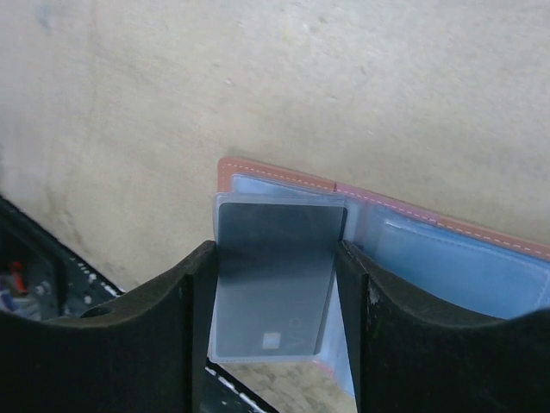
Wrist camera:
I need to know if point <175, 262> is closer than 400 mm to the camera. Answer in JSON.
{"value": true}
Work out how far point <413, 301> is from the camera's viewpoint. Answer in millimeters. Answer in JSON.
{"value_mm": 81}
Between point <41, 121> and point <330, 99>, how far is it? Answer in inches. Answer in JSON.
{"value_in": 9.0}
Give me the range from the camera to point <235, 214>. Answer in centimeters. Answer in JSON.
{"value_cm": 13.7}
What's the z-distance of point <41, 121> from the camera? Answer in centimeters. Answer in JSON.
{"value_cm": 25.2}
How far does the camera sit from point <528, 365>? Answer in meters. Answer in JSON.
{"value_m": 0.038}
